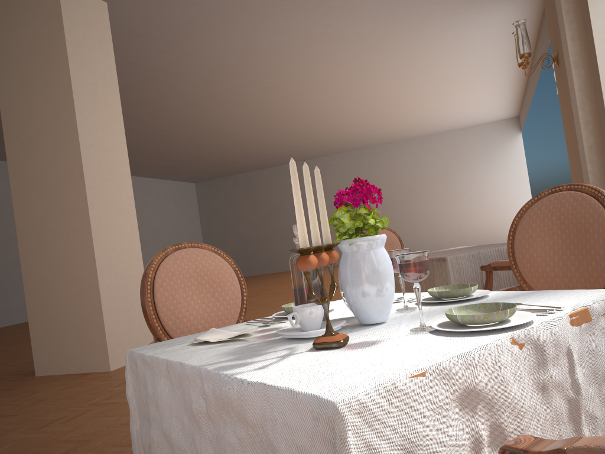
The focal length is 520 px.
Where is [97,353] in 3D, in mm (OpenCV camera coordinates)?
(-1850, 1084, 4720)

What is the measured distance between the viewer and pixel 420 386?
663mm

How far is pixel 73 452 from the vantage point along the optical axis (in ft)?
8.61

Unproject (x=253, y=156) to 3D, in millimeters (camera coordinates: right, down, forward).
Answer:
(-1615, -2519, 17147)

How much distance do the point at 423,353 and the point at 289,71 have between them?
9236 mm

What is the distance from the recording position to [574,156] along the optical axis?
380 cm

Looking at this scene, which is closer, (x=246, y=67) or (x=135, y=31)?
(x=135, y=31)

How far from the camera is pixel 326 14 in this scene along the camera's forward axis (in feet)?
24.0

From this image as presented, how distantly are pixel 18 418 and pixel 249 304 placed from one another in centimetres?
557

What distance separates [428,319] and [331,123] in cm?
1337

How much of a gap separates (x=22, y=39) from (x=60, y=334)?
2.79 metres

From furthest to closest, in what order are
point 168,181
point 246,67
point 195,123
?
point 168,181, point 195,123, point 246,67

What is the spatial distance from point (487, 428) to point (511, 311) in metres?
0.20

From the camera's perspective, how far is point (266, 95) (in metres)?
10.7

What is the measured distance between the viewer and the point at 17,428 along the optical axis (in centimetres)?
323

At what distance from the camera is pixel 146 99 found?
9834 millimetres

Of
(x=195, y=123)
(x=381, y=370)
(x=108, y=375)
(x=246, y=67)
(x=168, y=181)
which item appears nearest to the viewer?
(x=381, y=370)

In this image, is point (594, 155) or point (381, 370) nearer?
point (381, 370)

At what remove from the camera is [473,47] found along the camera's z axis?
9592mm

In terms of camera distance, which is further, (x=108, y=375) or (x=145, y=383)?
(x=108, y=375)

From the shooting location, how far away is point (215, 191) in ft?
68.3

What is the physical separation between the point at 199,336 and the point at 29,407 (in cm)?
324

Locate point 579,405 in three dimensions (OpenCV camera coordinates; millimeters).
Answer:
(458, 283, 864)
